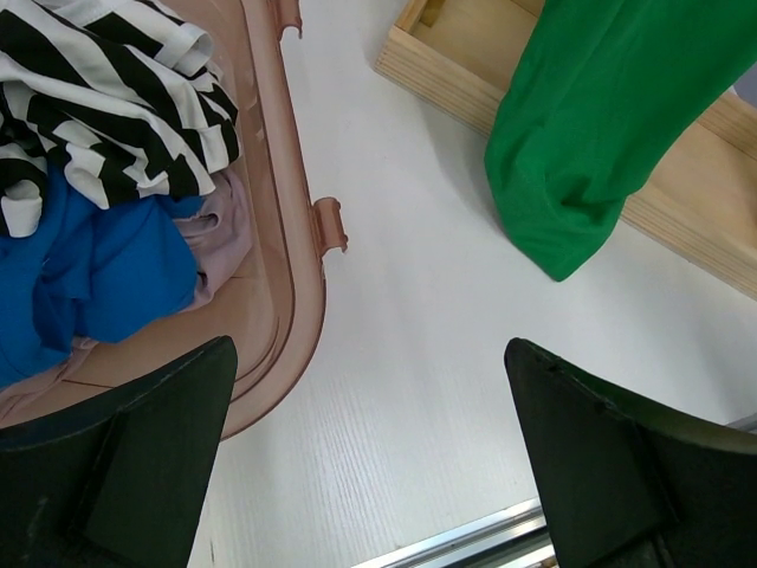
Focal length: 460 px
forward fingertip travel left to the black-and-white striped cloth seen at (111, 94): 17.0 centimetres
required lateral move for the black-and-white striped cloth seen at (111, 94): left
